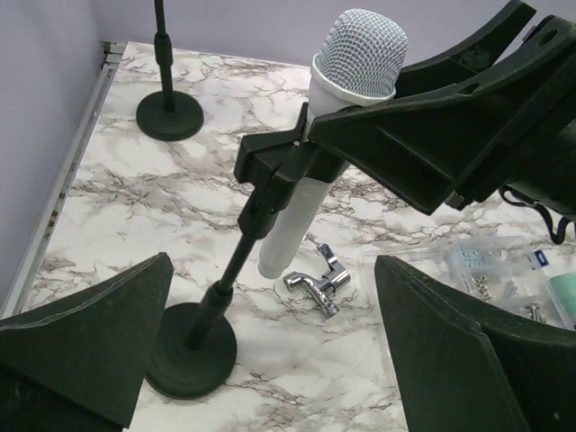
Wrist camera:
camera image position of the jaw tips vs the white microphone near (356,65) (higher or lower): lower
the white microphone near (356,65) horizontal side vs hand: right
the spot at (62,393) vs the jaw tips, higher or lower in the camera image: lower
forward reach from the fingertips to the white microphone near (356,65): 9 centimetres
